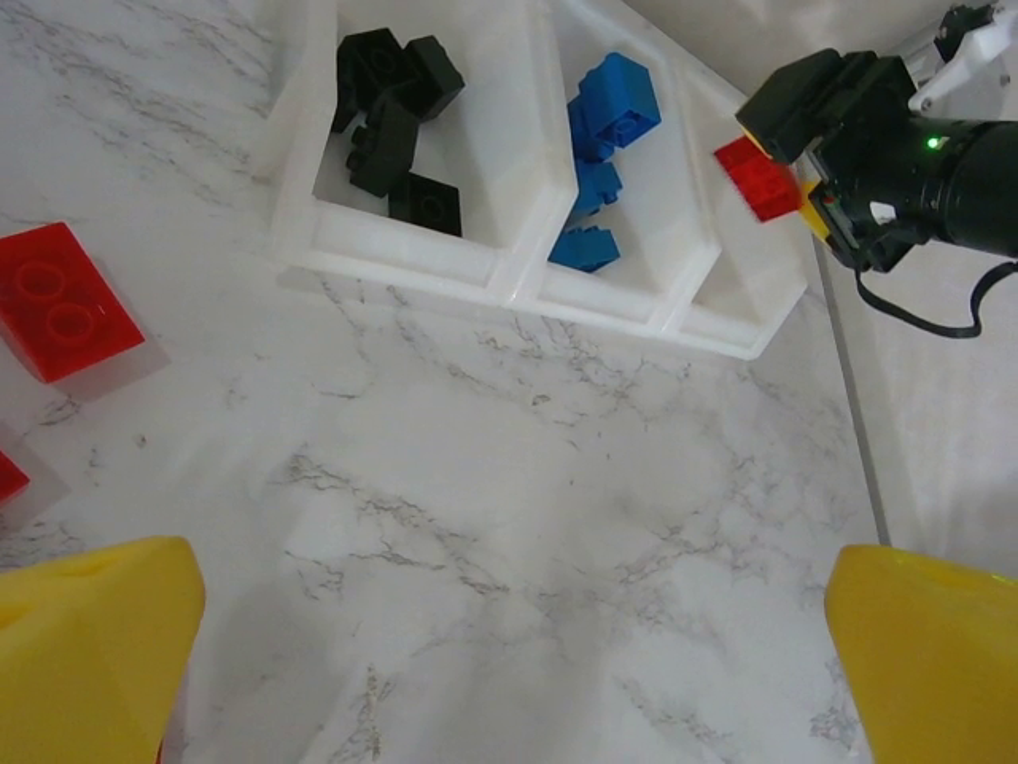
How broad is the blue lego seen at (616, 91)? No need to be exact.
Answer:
4 centimetres
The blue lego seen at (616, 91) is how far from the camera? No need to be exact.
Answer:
36 centimetres
